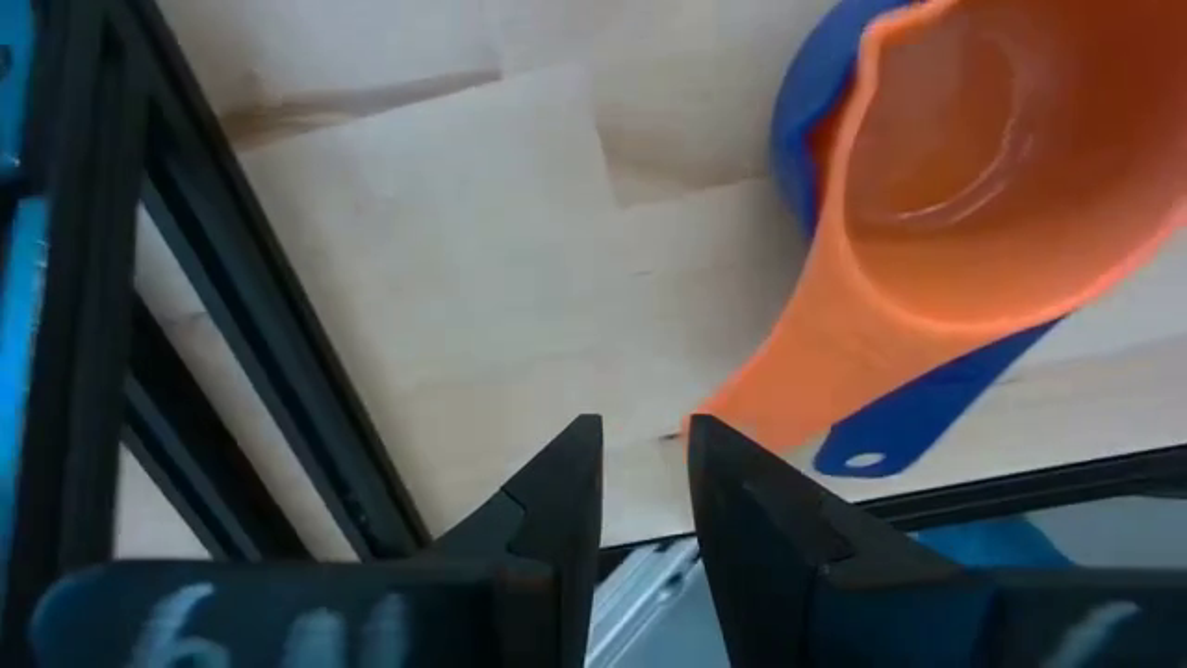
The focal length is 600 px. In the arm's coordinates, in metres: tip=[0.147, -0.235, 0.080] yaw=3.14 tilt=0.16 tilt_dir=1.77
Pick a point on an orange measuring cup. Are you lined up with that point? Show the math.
Orange measuring cup: pixel (1004, 169)
Going straight down, the gripper lands at: (621, 257)
Offset right in the image ≈ 0.106 m
Offset up in the image ≈ 0.030 m
Image right, in the arm's axes = (cos(yaw), sin(yaw)) = (cos(3.14), sin(3.14)) = (-1.000, 0.002)
Image up, in the arm's axes = (-sin(yaw), cos(yaw)) = (-0.002, -1.000)
Move = offset right × image right + offset up × image up = 0.106 × (-1.000, 0.002) + 0.030 × (-0.002, -1.000) = (-0.106, -0.030) m
Target = tip + move = (0.147, -0.235) + (-0.106, -0.030) = (0.041, -0.265) m
Length of the move = √((-0.106)² + (-0.030)²) = 0.110 m
Lined up (within 0.02 m)? 0.110 ≥ 0.02, so no
